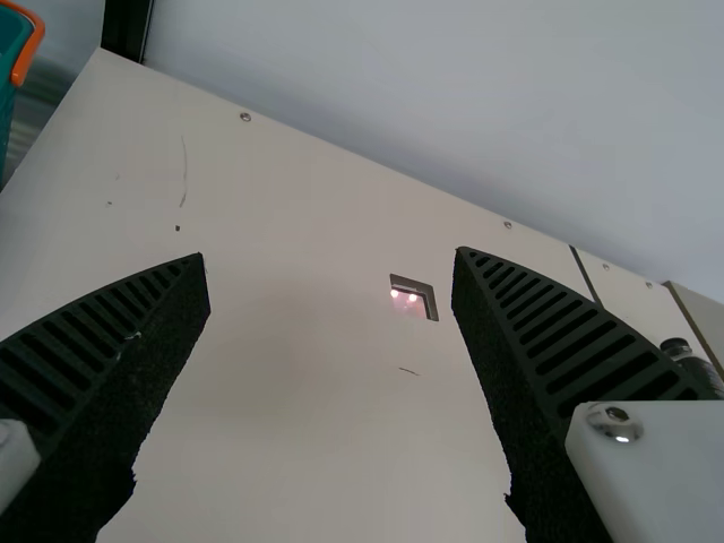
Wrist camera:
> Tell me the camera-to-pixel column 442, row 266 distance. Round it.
23 inches
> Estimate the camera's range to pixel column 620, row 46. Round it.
22 inches
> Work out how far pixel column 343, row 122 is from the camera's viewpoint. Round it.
25 inches
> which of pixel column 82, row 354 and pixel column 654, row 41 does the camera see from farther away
pixel column 654, row 41
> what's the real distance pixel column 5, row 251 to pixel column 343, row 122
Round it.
17 inches
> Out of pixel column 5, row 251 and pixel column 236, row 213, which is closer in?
pixel column 5, row 251
